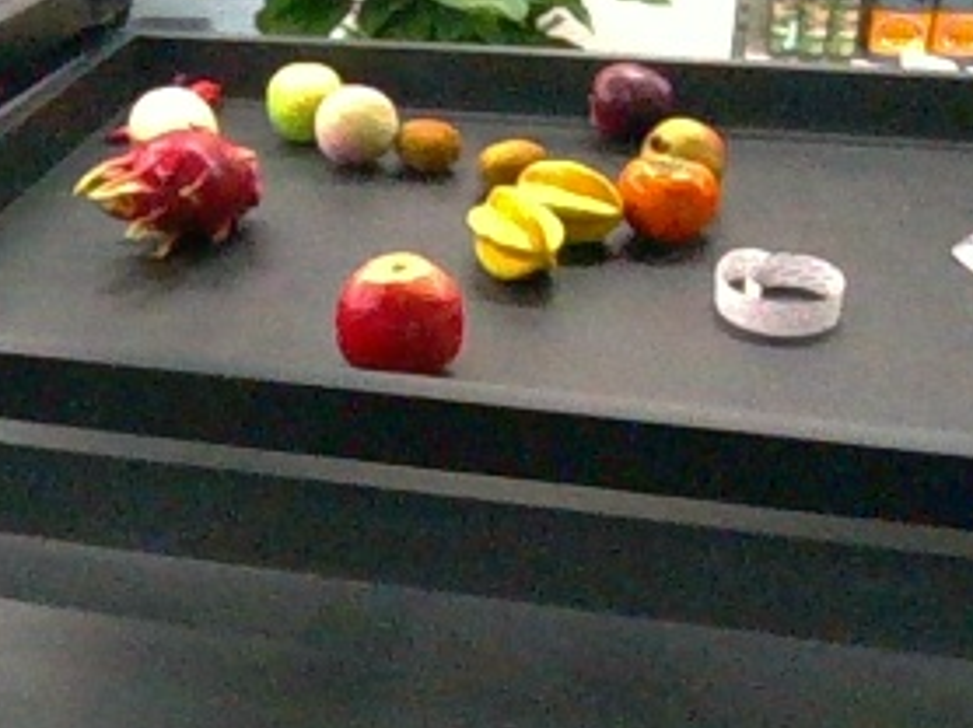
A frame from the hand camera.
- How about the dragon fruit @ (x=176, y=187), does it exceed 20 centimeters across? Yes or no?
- no
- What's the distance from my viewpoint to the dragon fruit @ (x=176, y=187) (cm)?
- approx. 118.2 centimeters
